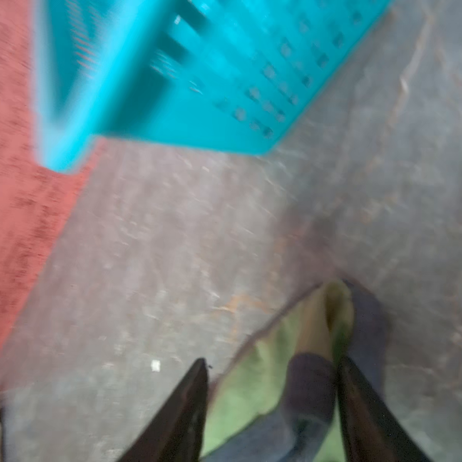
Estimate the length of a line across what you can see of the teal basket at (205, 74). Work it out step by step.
True size ~ 13.7 cm
Edges: (35, 85), (323, 85)
Size in the image = 323 - 35 = 288 px
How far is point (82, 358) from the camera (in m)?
0.28
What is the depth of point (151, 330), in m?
0.21
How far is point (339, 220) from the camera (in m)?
0.13
